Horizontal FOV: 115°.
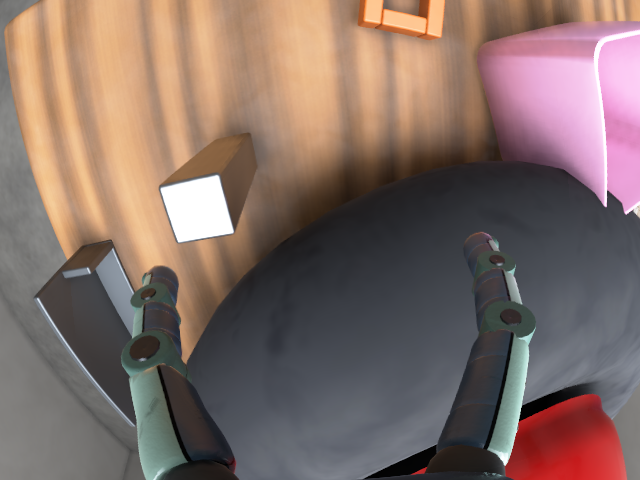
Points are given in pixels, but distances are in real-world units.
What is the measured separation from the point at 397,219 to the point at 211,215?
0.290 feet

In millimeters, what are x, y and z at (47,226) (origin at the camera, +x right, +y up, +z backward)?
(-1160, 57, -1011)

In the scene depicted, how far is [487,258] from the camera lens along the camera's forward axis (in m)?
0.075

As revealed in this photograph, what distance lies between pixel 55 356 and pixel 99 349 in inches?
73.26

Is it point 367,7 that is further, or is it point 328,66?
point 328,66

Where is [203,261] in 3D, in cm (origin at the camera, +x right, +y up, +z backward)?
(-10.7, -2.0, -28.0)

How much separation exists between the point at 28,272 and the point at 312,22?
1.710 m

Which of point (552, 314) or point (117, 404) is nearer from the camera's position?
point (552, 314)

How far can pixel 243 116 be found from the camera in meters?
0.226

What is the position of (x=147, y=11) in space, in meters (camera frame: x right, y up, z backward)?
(-0.132, 0.175, -0.176)

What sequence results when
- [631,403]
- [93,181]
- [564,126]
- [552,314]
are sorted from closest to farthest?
[552,314], [564,126], [93,181], [631,403]

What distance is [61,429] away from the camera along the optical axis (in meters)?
1.291

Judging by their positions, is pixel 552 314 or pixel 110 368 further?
pixel 110 368

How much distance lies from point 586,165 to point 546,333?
0.110m

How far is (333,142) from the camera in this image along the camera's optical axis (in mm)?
242

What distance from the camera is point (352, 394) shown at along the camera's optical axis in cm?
13.2

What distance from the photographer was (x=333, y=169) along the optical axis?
25.2 centimetres

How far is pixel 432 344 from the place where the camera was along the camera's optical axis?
12.6cm

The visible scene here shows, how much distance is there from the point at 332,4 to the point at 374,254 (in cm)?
18.7

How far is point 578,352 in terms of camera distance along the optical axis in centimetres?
12.5

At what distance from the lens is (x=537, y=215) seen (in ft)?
0.443

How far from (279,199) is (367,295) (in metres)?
0.145

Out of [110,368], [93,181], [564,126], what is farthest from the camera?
[110,368]
